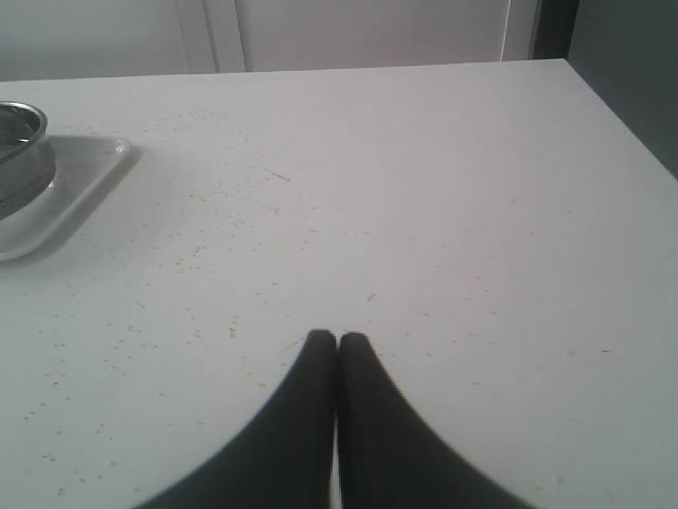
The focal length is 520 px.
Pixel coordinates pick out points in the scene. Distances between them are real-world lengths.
Next, the distance between the spot at x=234, y=34 and the spot at x=471, y=204.
Answer: 48.6 centimeters
Distance between the spot at x=620, y=66 and the spot at x=207, y=397 please
Answer: 50.8 centimeters
From the camera's point of view, is the spot at x=620, y=66 or the spot at x=603, y=432 farther away?
Answer: the spot at x=620, y=66
How much distance lies between the spot at x=603, y=432 and the spot at x=140, y=415, point to point?
Answer: 23.9 centimeters
